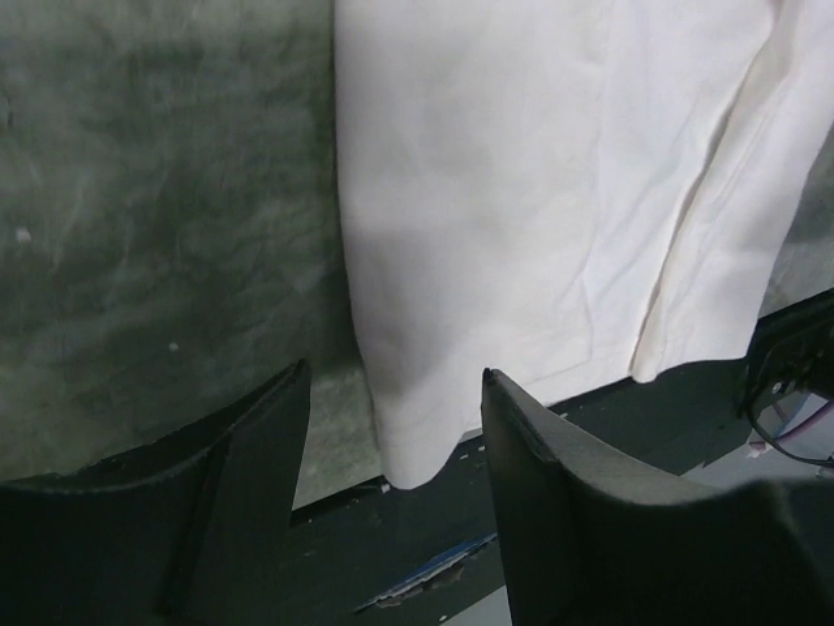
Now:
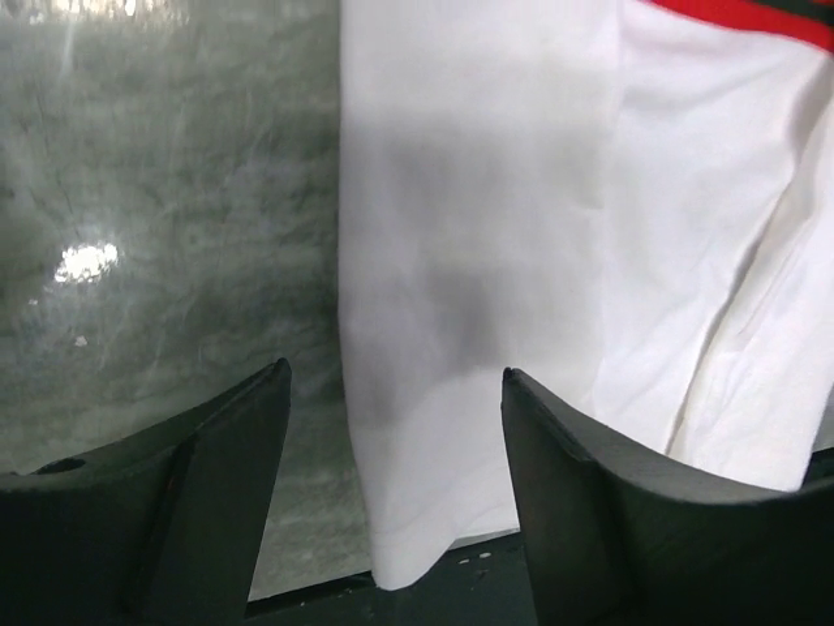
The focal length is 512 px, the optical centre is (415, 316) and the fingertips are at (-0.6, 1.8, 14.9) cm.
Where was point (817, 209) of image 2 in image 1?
[794, 67]
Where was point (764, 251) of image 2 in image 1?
[736, 117]
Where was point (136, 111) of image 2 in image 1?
out of view
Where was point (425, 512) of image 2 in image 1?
[435, 408]
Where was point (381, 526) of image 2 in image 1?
[394, 425]
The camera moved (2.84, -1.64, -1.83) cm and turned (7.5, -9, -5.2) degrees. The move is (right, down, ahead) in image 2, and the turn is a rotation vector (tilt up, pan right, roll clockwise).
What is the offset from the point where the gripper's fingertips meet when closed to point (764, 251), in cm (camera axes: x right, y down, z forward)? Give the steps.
In image 1: (736, 117)
Lens distortion: small
Corrected for the turn = (736, 117) rotated by (-7.5, 9, 5.2) degrees = (861, 207)
Parallax in x = 861 − 764 = 97 px
Pixels from centre = 861 − 415 = 446 px
Depth = (focal length × move right − pixels from centre × move ahead) / parallax = (512 × 2.84 − 446 × (-1.83)) / 97 = (1454.08 − (-816.18)) / 97 = 2270.26 / 97 = 23.4 cm
Right of the camera ≈ 16.2 cm
Down from the camera ≈ -3.0 cm
Offset = (right, down, depth) − fingertips = (16.2, -3.0, 23.4) − (-0.6, 1.8, 14.9) = (16.8, -4.8, 8.5) cm
Between the fingers? no
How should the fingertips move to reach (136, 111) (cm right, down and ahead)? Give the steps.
In image 1: out of view, so can't triangulate
Depth ≈ 13.0 cm
Right of the camera = (x − centre x) × depth / focal length = (136 − 415) × 13.0 / 512 = -7.1 cm
Down from the camera = (y − centre y) × depth / focal length = (111 − 316) × 13.0 / 512 = -5.2 cm
Offset = (right, down, depth) − fingertips = (-7.1, -5.2, 13.0) − (-0.6, 1.8, 14.9) = (-6.5, -7.0, -1.9) cm
Between the fingers? no
